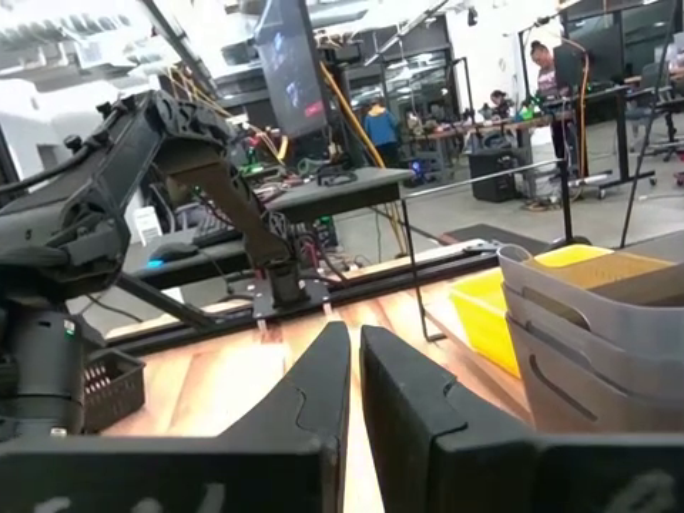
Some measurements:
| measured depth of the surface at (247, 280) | 1013 mm. |
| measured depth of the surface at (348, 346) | 90 mm. |
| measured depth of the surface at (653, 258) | 343 mm. |
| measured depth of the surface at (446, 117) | 4723 mm. |
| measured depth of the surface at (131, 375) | 546 mm. |
